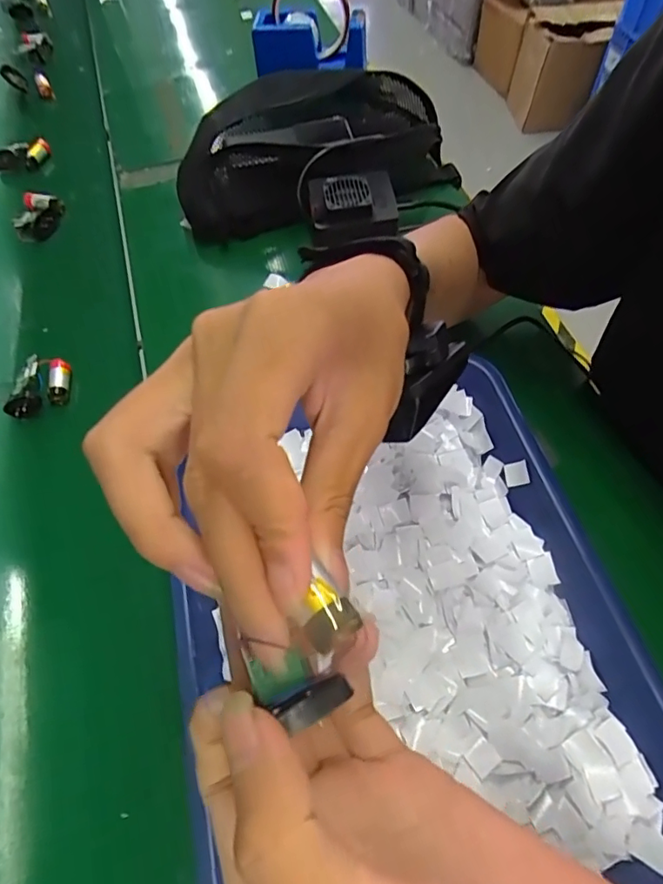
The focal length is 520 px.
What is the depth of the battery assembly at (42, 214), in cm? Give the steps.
Edge pixels: (47, 193), (28, 240)
Actual span ≈ 5.3 cm
Apparent span = √((47 - 28)² + (240 - 193)²) = 51 px
Depth = focal length × actual span / apparent span = 520 × 5.3 / 51 = 54.0 cm
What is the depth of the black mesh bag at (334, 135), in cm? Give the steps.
Edge pixels: (175, 183), (437, 116)
Actual span ≈ 28.5 cm
Apparent span = √((437 - 175)² + (183 - 116)²) = 270 px
Depth = focal length × actual span / apparent span = 520 × 28.5 / 270 = 54.9 cm
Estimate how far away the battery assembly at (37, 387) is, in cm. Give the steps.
Edge pixels: (8, 396), (70, 396)
Actual span ≈ 5.1 cm
Apparent span = 70 - 8 = 62 px
Depth = focal length × actual span / apparent span = 520 × 5.1 / 62 = 42.8 cm
